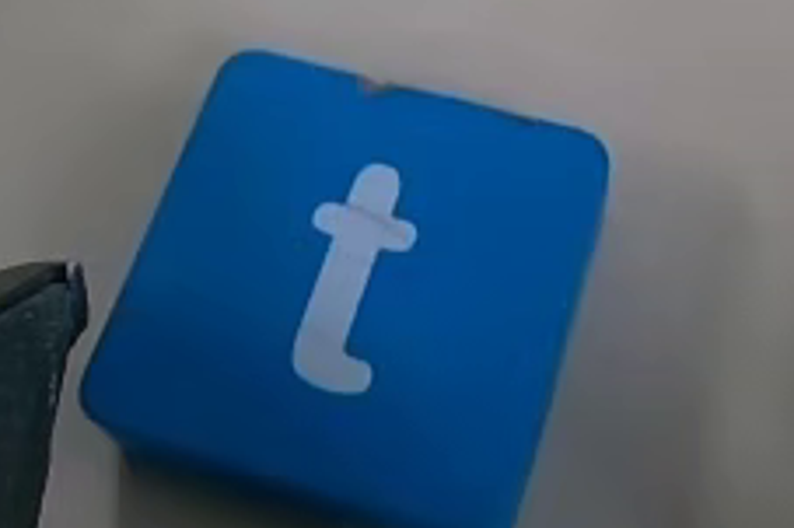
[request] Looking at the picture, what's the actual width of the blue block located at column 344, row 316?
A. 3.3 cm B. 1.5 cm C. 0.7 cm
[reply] A. 3.3 cm
